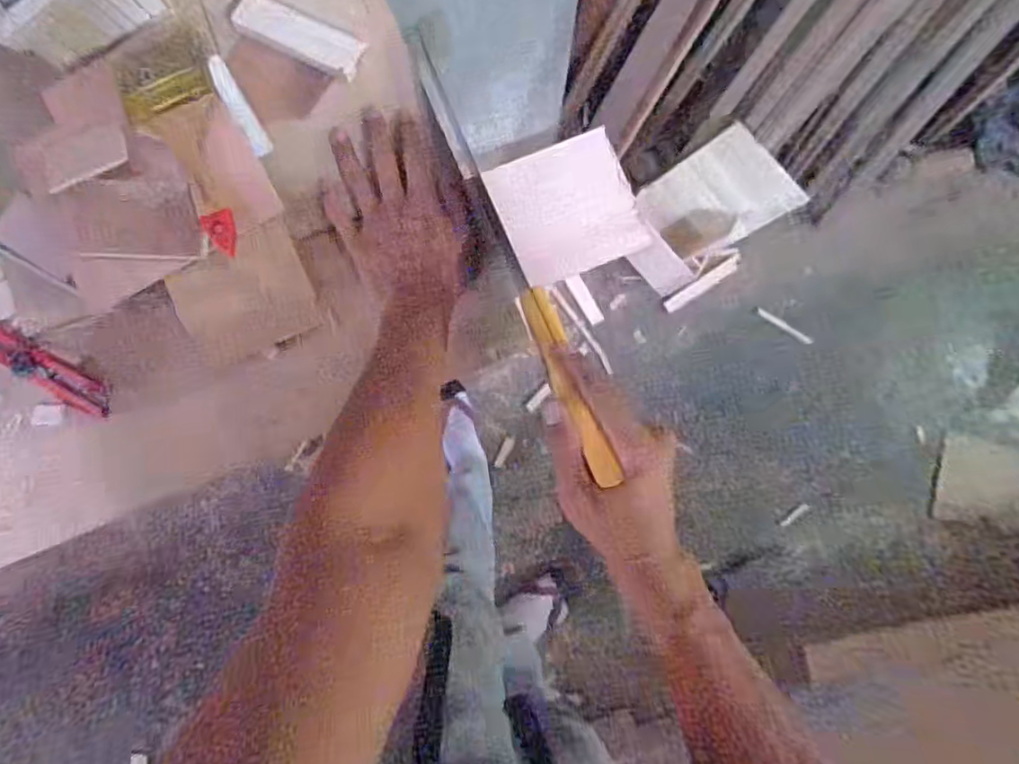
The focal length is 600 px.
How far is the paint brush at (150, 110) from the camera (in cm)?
46.8
